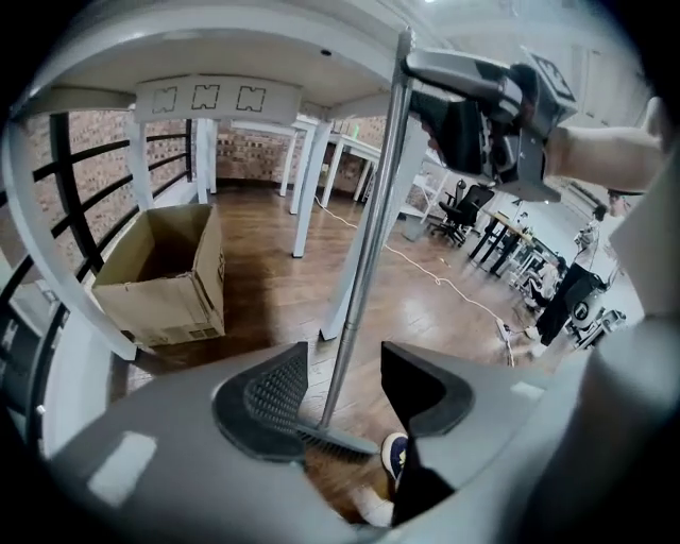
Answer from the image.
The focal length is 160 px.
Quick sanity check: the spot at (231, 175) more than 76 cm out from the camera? yes
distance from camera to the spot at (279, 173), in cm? 125 cm
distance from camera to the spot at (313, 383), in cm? 32 cm
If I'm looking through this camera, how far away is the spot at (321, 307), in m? 0.50 m
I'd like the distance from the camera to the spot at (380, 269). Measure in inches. 32 in
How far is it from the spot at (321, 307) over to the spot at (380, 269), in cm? 43 cm
